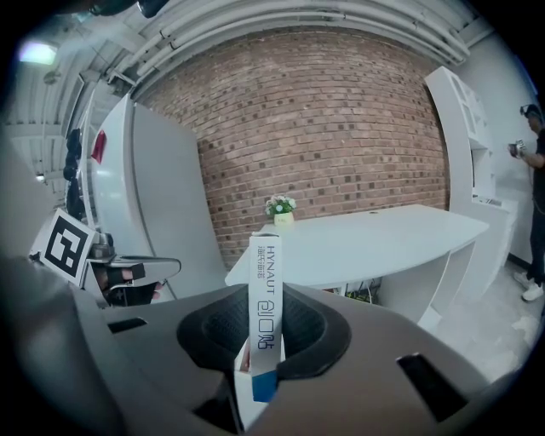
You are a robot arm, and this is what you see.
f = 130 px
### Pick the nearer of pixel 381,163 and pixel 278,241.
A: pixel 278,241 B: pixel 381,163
A: pixel 278,241

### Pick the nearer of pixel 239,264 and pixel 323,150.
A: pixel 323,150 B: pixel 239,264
B: pixel 239,264

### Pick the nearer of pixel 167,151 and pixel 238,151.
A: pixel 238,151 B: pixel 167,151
B: pixel 167,151

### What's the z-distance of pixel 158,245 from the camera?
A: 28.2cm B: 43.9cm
B: 43.9cm

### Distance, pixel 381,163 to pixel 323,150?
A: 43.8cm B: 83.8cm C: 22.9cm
A: 43.8cm

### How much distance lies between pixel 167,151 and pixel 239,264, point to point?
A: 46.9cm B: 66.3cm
B: 66.3cm

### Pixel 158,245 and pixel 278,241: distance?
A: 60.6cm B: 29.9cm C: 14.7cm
A: 60.6cm

